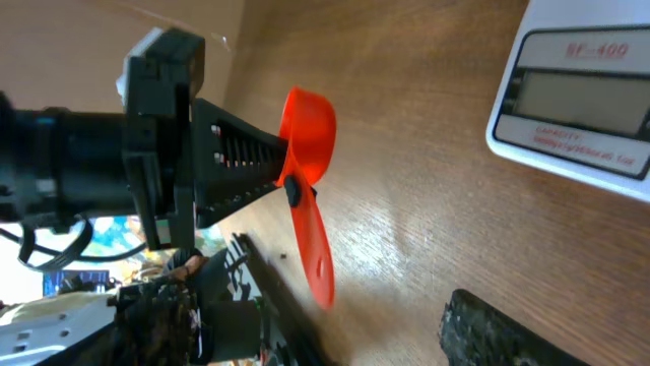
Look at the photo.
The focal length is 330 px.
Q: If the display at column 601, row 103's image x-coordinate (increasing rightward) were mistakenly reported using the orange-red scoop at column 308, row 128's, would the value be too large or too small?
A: too small
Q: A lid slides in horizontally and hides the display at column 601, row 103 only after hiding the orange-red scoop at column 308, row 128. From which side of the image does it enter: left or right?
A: left
